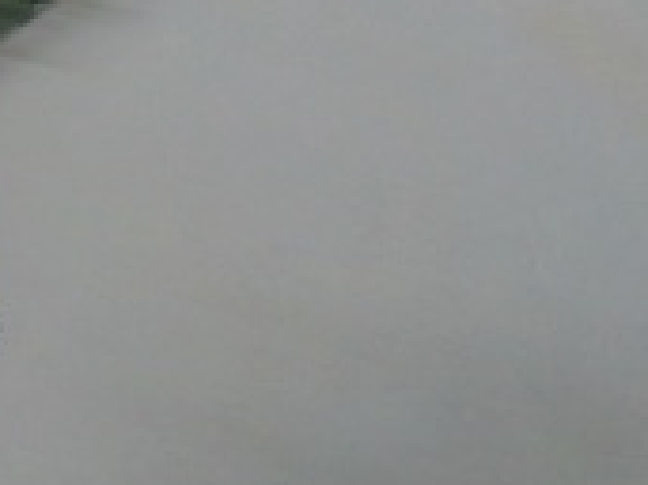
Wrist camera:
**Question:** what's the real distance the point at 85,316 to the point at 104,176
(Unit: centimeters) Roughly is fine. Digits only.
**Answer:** 5

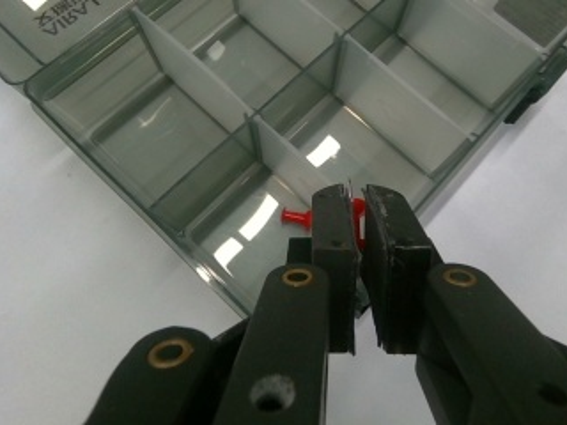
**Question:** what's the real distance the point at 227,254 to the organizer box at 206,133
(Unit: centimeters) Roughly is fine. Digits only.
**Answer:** 6

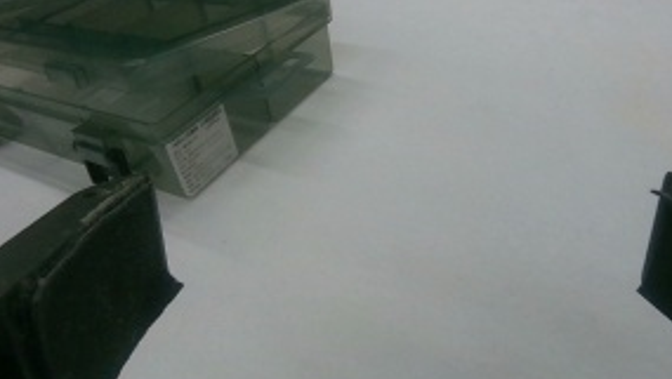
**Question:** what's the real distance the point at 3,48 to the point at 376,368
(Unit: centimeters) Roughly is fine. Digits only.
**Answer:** 24

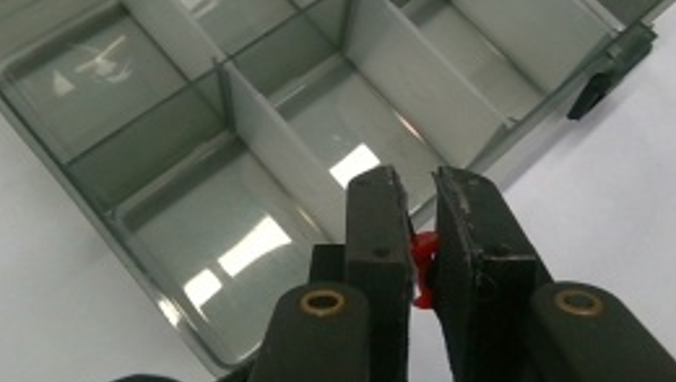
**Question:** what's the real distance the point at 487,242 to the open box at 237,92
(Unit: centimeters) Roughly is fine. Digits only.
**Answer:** 10

